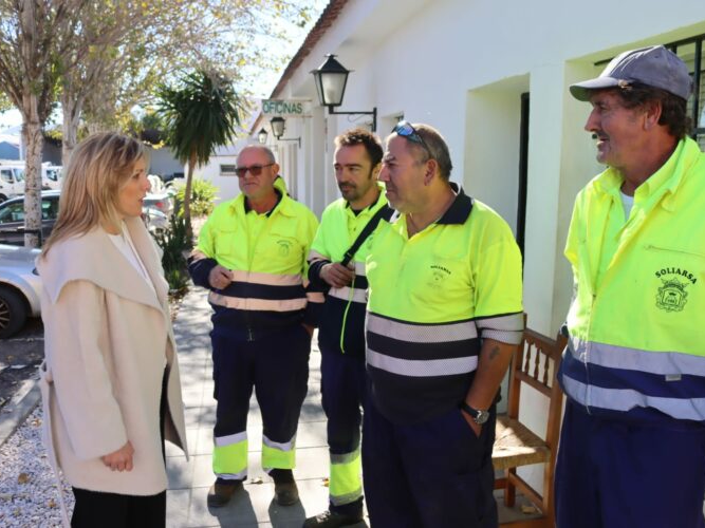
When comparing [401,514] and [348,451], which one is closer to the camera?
[401,514]

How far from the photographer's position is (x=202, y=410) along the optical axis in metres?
5.22

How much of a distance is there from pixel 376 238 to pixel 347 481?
1460 millimetres

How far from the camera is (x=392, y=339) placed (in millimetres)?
2482

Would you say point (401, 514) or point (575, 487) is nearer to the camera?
point (575, 487)

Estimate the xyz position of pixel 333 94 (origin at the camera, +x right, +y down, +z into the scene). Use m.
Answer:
(-0.21, -1.92, 7.40)

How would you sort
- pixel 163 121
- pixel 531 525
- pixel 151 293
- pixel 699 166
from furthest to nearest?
pixel 163 121
pixel 531 525
pixel 151 293
pixel 699 166

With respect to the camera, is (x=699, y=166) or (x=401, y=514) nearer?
(x=699, y=166)

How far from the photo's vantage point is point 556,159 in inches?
145

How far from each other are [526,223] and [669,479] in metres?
2.32

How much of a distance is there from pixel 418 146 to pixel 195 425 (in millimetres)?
3297

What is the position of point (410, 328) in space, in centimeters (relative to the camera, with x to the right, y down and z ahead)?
(22, 24, 242)

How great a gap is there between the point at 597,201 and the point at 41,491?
3.71 metres

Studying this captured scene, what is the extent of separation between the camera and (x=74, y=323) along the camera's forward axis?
2186 millimetres

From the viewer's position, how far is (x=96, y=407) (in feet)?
7.23

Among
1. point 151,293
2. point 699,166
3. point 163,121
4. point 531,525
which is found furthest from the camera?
point 163,121

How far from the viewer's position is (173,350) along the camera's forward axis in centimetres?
262

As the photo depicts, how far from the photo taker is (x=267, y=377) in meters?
3.69

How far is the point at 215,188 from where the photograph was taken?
82.7 feet

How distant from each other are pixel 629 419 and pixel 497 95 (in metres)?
3.47

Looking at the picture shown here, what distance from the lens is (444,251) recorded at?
2385mm

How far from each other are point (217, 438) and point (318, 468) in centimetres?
78

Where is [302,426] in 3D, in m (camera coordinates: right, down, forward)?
(-0.37, 1.22, 4.91)
